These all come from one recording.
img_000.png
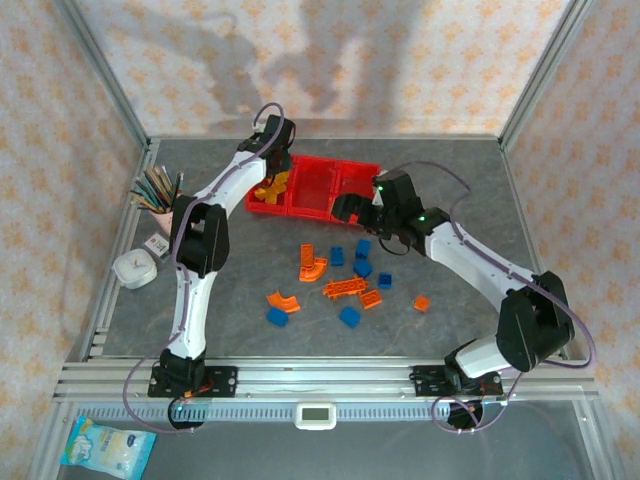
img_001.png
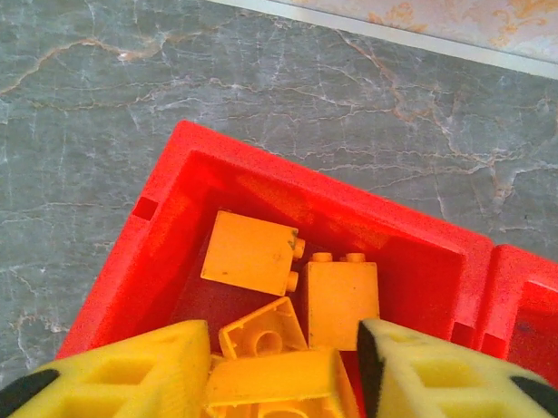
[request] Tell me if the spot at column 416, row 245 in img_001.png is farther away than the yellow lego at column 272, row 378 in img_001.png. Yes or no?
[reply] yes
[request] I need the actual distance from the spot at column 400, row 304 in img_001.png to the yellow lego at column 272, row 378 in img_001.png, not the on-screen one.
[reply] about 3.2 inches
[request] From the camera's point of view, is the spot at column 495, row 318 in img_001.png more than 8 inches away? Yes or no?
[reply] no
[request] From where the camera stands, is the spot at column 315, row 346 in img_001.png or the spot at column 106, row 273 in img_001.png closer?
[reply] the spot at column 106, row 273 in img_001.png
